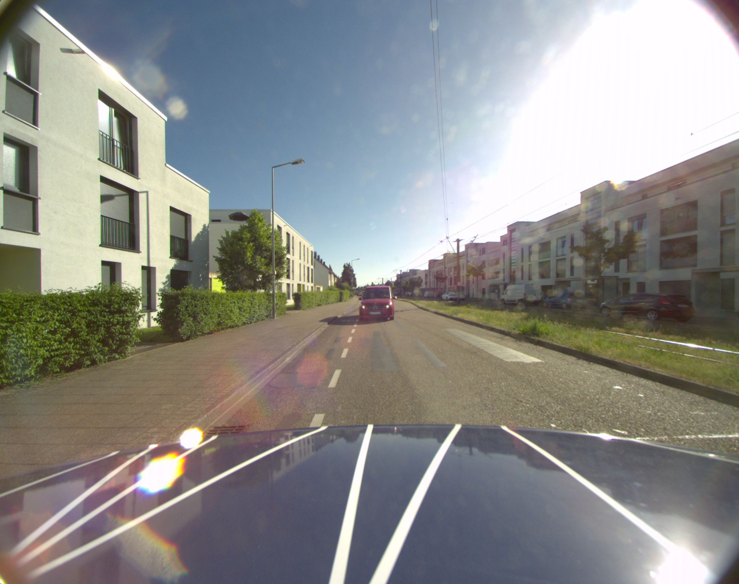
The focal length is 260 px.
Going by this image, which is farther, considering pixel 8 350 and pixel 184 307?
pixel 184 307

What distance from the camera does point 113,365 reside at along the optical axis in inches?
212

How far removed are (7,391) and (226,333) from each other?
19.6 ft

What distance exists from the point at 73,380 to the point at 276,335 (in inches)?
211

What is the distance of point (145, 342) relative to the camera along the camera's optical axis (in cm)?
767

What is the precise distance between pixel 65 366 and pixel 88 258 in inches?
224

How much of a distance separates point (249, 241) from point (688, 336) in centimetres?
1911

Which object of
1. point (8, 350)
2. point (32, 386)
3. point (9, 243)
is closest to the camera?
point (8, 350)

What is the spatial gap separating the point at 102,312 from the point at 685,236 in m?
34.5

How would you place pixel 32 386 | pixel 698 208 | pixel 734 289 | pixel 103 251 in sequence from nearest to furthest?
pixel 32 386, pixel 103 251, pixel 734 289, pixel 698 208

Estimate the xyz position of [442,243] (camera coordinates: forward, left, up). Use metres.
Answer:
(28.19, -7.78, 5.55)

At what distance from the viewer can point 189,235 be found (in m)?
13.0

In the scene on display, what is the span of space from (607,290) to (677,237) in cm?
599

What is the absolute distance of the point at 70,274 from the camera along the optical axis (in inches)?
305

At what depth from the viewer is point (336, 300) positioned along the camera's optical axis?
3378 centimetres

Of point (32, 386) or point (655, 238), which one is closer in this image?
point (32, 386)

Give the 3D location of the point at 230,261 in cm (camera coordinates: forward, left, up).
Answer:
(1390, 751, 181)

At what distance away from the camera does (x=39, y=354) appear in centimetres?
416

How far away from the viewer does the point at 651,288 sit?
75.9 feet

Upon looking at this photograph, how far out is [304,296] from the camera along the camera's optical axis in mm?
21538

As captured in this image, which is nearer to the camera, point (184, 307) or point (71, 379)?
point (71, 379)

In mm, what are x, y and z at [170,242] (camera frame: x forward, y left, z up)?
(12082, 9307, 2428)

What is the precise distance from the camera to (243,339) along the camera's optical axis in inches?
342
